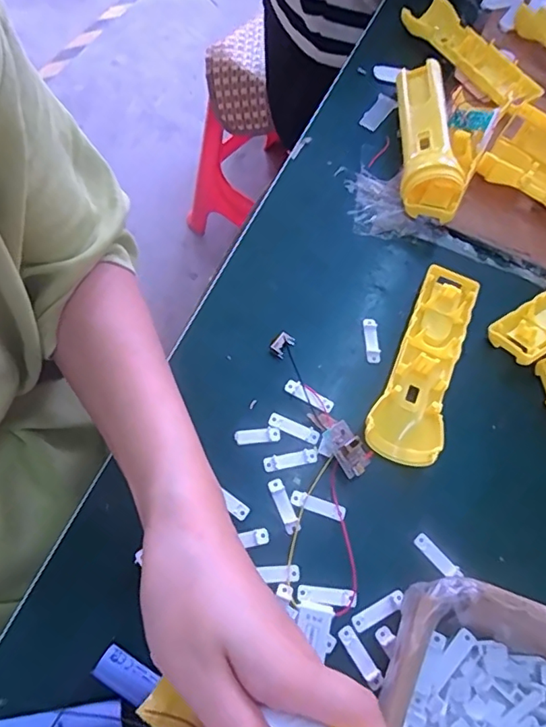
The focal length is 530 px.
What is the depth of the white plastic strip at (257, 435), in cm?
37.0
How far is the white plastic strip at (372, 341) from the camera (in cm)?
41.2
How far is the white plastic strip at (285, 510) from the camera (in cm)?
35.3
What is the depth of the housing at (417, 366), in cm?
39.3
